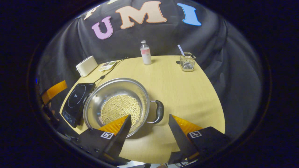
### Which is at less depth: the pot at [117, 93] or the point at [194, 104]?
The point at [194, 104]

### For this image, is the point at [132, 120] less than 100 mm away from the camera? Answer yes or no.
No

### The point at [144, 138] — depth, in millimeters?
198 mm

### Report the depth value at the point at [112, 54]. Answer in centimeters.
66.3 cm

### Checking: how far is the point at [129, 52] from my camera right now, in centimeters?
64.9 cm

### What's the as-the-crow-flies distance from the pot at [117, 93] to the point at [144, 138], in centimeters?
25.8 cm

